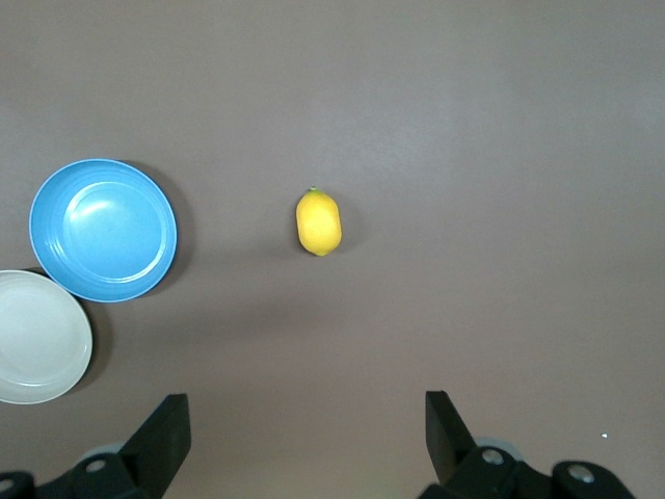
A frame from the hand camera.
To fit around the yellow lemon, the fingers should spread 5.9 centimetres.
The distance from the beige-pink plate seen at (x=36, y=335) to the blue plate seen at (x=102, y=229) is 18.9 centimetres.
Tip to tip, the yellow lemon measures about 9.3 centimetres.
